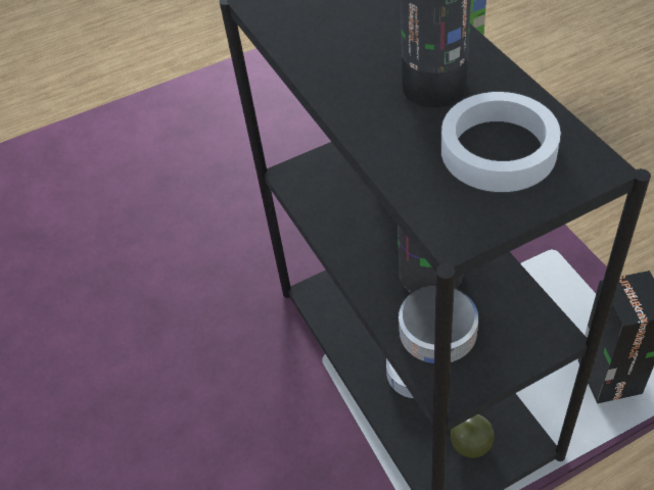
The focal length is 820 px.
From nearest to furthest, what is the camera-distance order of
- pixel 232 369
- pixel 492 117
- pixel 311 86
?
pixel 492 117, pixel 311 86, pixel 232 369

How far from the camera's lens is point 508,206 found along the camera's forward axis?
0.666 meters

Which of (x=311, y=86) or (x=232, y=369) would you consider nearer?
(x=311, y=86)

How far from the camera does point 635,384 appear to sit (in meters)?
1.102

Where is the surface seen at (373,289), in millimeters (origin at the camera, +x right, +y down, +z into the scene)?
(54, 51, 946)

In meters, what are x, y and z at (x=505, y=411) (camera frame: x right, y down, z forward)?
(0.243, 0.228, 1.114)

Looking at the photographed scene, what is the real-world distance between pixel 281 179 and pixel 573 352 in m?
0.432

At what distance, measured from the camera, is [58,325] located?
1299 mm

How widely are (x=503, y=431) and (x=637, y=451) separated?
1.031m

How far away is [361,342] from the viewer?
1.207 m

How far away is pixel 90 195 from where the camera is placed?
147.7 centimetres

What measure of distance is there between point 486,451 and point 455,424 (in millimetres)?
239

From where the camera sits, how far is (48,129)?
160.3cm

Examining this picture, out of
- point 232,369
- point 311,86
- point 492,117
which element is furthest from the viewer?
point 232,369

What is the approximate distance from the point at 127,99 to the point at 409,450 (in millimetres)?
934

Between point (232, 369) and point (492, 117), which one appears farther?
point (232, 369)

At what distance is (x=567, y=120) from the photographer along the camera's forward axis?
72.5 cm

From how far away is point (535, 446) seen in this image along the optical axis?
107.7 cm

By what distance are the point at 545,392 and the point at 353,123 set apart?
0.583 meters

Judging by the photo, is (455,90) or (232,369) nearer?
(455,90)

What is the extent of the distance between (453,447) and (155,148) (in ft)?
2.633

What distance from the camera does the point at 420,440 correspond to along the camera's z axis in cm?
109.9

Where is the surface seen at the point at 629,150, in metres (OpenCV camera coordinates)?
(0.973, -0.304, 2.603)
